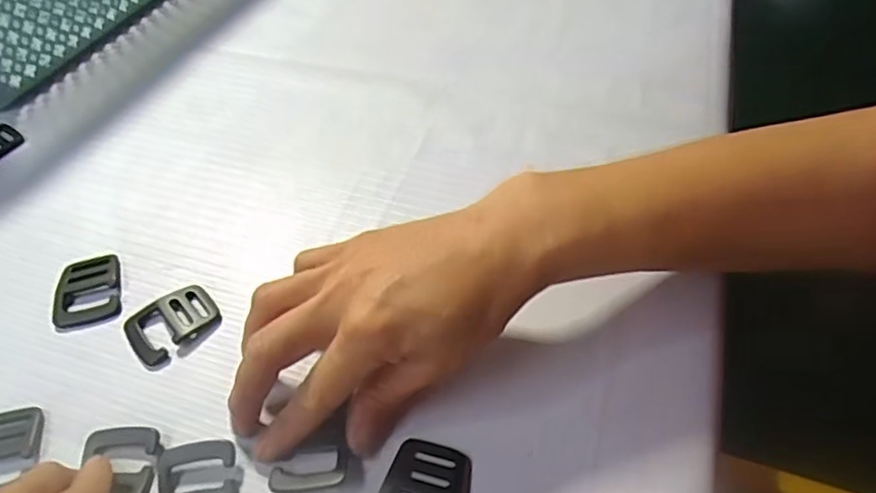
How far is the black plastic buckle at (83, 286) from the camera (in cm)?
33.2
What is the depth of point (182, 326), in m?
0.316
